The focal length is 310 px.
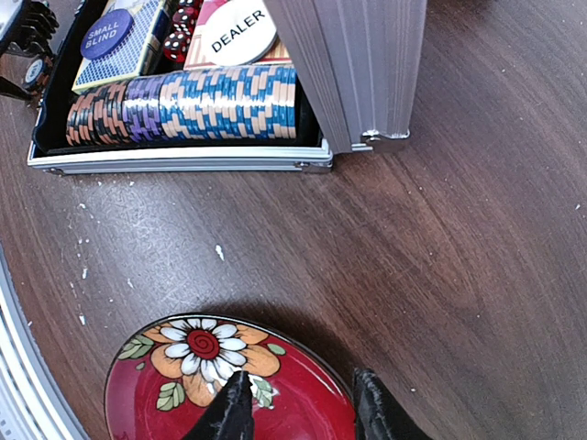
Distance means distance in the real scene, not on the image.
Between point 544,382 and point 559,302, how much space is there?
0.054 meters

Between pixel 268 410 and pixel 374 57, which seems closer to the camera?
pixel 374 57

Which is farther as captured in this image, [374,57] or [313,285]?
[313,285]

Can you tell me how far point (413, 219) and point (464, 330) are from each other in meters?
0.071

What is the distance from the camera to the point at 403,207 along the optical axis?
16.3cm

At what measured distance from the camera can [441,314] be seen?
6.01 inches

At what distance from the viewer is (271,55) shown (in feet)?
0.492

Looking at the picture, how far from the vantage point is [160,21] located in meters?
0.169

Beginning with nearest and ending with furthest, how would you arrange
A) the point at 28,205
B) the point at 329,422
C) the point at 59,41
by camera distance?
the point at 329,422 → the point at 28,205 → the point at 59,41

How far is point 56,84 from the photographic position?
6.35 inches

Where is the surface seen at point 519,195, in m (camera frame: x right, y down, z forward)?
(0.135, -0.014, 0.156)

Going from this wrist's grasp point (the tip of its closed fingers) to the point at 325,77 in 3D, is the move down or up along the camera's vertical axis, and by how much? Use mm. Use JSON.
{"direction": "up", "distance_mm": 91}

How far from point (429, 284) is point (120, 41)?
0.823 ft

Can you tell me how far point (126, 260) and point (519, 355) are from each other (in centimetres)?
25.1

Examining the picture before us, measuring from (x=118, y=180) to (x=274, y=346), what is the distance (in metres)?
0.144

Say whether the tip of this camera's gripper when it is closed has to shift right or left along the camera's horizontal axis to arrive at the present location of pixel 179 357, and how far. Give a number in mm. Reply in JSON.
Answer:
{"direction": "left", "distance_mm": 68}

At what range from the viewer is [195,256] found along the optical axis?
0.170 m

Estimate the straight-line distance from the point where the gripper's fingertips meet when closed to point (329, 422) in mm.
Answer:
73

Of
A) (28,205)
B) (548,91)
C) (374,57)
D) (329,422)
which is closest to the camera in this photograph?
(374,57)

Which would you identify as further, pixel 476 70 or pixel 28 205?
pixel 28 205

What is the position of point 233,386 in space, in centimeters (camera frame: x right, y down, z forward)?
(-1.8, 4.8, 7.9)

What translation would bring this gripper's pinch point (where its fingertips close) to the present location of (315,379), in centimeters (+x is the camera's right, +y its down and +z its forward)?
(0.7, 2.6, 4.8)

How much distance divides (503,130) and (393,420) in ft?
0.591

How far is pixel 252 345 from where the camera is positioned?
5.80 inches

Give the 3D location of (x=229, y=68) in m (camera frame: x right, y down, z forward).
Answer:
(-0.033, -0.073, 0.138)

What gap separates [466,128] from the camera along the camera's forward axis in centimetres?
16.5

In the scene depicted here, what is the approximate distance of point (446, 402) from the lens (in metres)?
0.145
